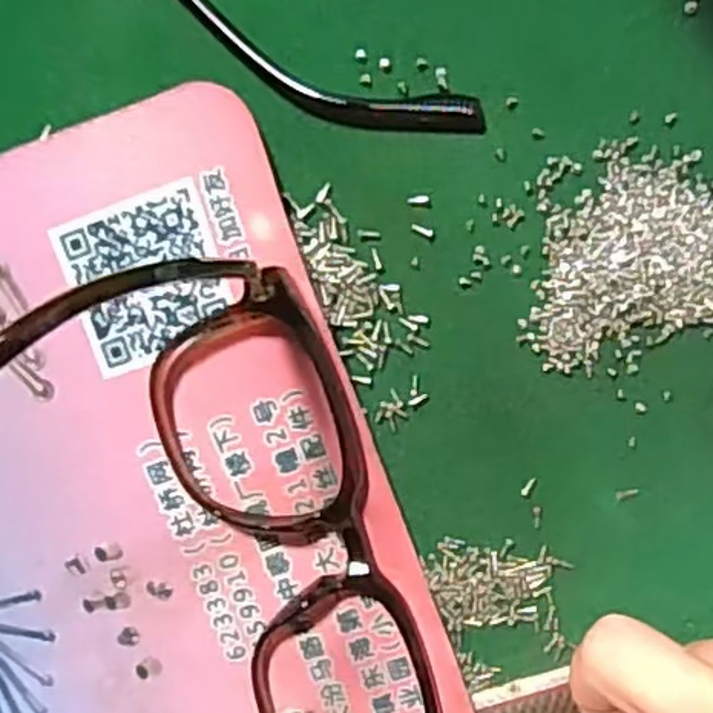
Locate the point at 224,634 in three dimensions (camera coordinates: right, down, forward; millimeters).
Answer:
(-36, 76, 235)

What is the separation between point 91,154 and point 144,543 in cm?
10.0

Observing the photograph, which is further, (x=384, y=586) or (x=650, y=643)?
(x=384, y=586)

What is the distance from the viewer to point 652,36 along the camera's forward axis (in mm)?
220

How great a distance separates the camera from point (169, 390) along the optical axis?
234 millimetres

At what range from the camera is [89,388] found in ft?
0.780

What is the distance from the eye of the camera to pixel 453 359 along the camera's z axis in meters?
0.229

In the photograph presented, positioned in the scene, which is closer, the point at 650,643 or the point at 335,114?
the point at 650,643

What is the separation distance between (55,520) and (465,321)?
0.121 metres

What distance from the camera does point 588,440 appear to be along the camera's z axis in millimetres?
225

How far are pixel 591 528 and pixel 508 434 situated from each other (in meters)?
0.033

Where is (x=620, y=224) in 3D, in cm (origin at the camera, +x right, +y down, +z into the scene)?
(6.6, -3.2, 21.9)

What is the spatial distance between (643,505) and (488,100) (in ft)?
0.361

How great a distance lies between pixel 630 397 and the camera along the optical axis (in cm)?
22.3

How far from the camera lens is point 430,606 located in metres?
0.226

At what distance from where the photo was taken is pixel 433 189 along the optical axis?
0.227m

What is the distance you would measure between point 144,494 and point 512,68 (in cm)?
14.3

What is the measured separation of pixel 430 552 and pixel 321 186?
3.87 inches

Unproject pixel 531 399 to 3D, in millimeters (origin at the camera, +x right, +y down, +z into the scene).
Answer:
(46, 12, 227)

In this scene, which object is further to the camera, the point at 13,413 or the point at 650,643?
the point at 13,413

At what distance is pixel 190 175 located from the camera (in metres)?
0.232
